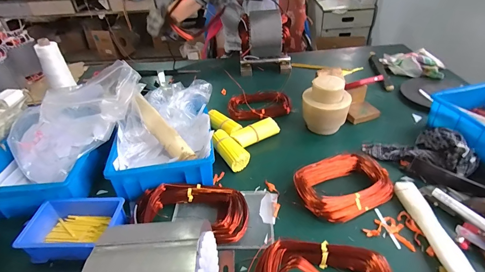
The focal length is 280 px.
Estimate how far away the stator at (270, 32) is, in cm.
97.7
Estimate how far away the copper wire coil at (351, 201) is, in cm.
54.3
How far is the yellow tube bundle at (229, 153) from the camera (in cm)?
64.0
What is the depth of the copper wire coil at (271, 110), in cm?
79.8
